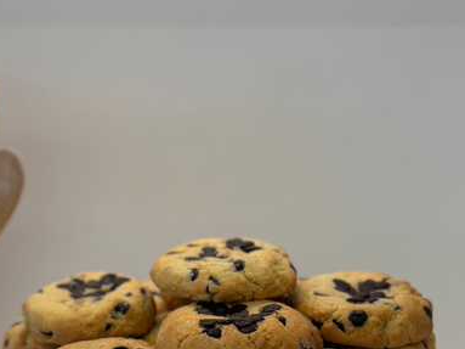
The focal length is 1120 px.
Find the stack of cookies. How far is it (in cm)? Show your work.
Position in the image: (228, 337)
Opposite edges: (3, 344), (432, 337)
Span in pixels = √((432 − 3)² + (344 − 337)²) = 429 px
Physical span ≈ 26.0 cm
Depth = focal length × physical span / span in pixels = 1120 × 26.0 / 429 = 67.9 cm
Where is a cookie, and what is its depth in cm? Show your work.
Position in the image: (237, 338)
Opposite edges: (157, 338), (321, 338)
Span in pixels = 321 − 157 = 164 px
Physical span ≈ 9.5 cm
Depth = focal length × physical span / span in pixels = 1120 × 9.5 / 164 = 64.9 cm
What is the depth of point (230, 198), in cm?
94.6
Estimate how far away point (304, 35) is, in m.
0.90
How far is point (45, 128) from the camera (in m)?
0.93
